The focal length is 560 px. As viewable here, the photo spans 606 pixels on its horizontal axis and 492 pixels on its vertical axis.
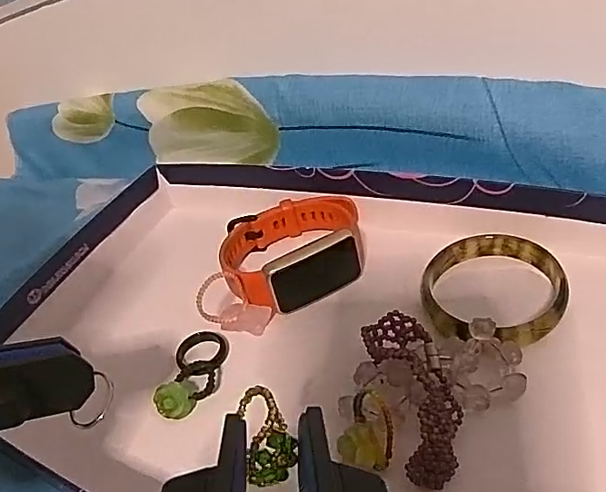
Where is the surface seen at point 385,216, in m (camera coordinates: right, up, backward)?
(0.040, 0.014, -0.268)

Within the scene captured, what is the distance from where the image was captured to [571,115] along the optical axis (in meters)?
0.27

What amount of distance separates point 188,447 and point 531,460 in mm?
122

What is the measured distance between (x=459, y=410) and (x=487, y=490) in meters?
0.03

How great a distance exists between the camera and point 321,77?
1.136 ft

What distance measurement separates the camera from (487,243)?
0.24 meters

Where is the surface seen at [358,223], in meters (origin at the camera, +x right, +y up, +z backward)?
(0.027, 0.011, -0.274)

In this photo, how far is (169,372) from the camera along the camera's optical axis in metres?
0.23

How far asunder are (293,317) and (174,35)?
0.25 m

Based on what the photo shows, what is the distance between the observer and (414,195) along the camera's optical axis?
0.846 ft

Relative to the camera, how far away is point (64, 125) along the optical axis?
0.47 meters

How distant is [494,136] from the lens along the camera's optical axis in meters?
0.29

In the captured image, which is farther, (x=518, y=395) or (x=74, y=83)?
(x=74, y=83)

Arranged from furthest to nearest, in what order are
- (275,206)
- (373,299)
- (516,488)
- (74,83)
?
(74,83), (275,206), (373,299), (516,488)

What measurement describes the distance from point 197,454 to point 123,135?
31.6 centimetres

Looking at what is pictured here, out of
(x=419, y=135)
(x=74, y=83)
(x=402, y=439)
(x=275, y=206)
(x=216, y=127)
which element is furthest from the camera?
(x=74, y=83)

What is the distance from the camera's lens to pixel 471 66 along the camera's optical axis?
0.30 metres

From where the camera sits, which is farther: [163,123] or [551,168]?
[163,123]

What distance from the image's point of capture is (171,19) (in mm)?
376

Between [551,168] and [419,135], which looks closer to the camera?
[551,168]

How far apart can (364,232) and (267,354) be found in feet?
0.27

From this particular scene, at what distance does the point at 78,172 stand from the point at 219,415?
35.1 cm

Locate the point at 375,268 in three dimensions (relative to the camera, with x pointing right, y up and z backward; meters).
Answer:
(0.033, -0.010, -0.250)
